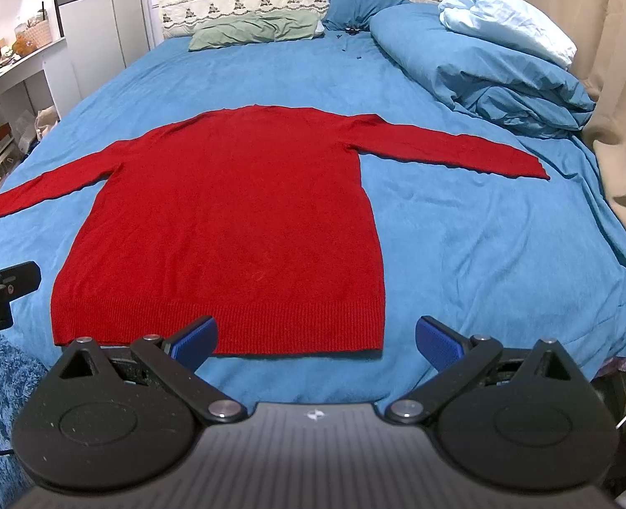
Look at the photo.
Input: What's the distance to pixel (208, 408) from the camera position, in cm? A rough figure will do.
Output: 6 centimeters from the camera.
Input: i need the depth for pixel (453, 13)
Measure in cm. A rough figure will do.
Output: Estimated at 60 centimeters.
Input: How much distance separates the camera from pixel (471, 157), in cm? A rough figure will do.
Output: The depth is 52 centimeters.
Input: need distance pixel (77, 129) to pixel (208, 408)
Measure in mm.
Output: Roughly 1056 millimeters.
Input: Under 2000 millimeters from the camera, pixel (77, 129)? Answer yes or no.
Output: Yes
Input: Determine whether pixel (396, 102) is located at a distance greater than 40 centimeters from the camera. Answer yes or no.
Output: Yes
